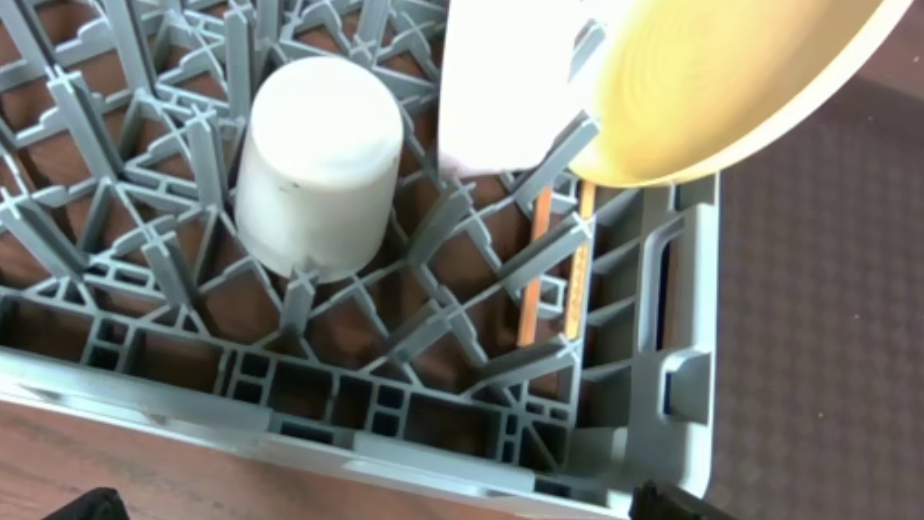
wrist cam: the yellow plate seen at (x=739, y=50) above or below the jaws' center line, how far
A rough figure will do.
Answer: up: 6 cm
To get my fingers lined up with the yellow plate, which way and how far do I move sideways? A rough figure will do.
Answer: right: 16 cm
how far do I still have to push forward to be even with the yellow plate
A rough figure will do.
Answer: approx. 20 cm
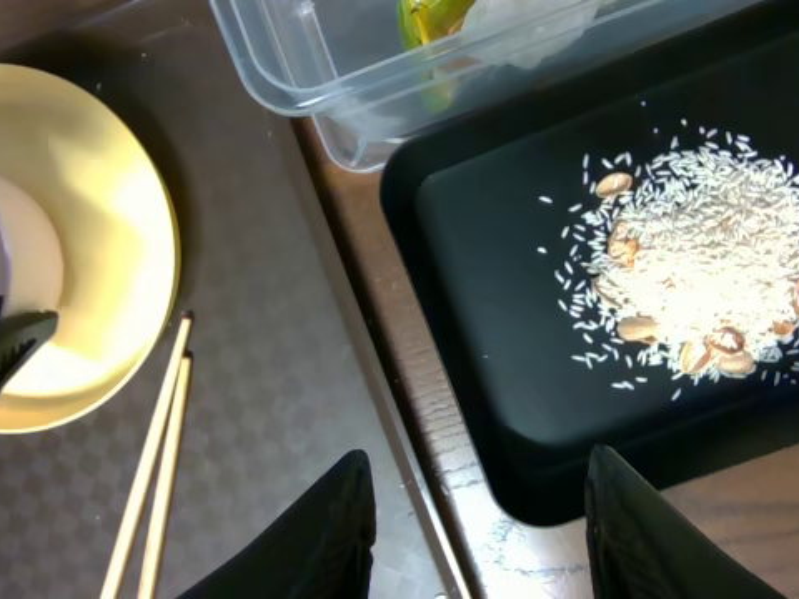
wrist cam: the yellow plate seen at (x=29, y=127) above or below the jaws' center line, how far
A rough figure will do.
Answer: up: 4 cm
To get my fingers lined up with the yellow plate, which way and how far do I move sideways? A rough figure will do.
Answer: left: 23 cm
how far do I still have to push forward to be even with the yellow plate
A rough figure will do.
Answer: approx. 22 cm
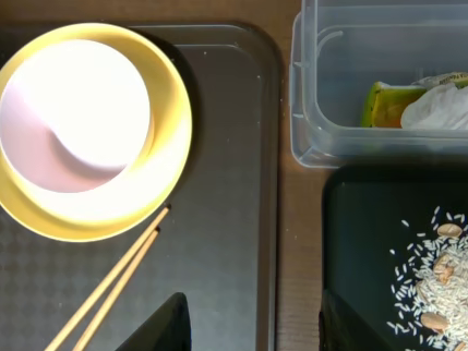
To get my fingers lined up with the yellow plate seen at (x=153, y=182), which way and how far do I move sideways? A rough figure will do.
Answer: left: 8 cm
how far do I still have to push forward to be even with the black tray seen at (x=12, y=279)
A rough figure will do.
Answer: approx. 18 cm
